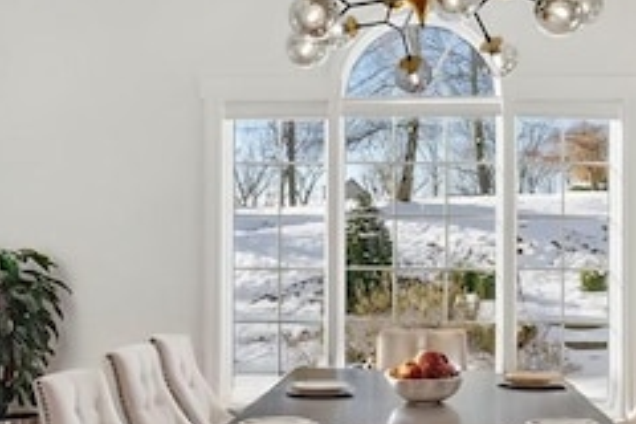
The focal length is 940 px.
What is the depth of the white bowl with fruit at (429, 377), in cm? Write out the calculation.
Opposite edges: (388, 377), (461, 377)
Physical size: about 24.1 cm
Size in the image = 461 - 388 = 73 px
Depth = focal length * physical size / size in the image = 940 * 24.1 / 73 = 310.3 cm
